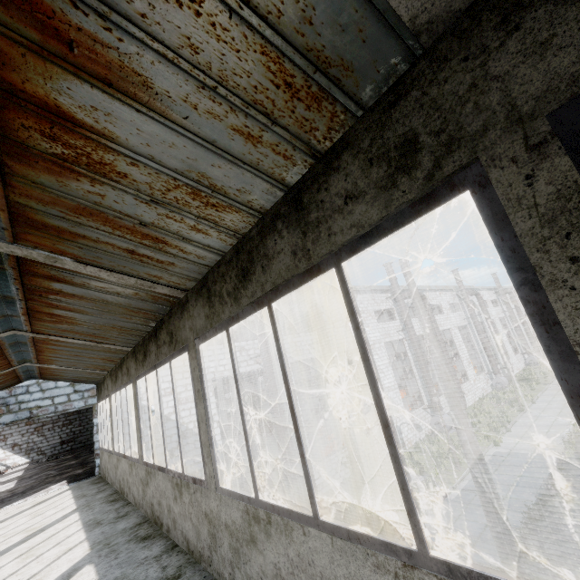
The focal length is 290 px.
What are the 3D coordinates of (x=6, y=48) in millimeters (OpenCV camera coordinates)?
(-1240, -1057, 1270)

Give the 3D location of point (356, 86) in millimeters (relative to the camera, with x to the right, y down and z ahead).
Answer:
(320, -976, 1392)

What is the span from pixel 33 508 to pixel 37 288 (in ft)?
25.2

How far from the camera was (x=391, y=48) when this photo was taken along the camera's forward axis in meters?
1.25

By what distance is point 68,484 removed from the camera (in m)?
9.30

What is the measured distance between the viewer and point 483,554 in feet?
28.6

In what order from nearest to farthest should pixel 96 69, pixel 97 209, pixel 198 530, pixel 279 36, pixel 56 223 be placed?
pixel 279 36 < pixel 96 69 < pixel 97 209 < pixel 56 223 < pixel 198 530

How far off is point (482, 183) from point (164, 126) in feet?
5.16

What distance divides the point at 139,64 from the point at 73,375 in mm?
10043

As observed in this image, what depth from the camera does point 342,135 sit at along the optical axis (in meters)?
1.60

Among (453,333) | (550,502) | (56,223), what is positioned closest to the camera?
(56,223)

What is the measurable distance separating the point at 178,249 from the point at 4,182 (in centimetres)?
120

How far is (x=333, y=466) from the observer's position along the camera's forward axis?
595 inches

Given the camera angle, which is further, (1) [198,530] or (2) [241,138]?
(1) [198,530]

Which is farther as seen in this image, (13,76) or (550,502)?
(550,502)

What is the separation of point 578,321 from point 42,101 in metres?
2.46

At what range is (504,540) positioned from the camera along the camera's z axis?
7.06m

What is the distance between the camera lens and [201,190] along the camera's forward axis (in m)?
2.00

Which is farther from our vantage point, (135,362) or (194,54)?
(135,362)

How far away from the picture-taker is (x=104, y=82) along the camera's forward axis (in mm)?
1387

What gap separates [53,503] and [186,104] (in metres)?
10.3

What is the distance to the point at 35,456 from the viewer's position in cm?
2152

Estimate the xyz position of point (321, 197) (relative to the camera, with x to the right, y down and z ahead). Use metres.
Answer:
(0.19, -0.55, 1.72)
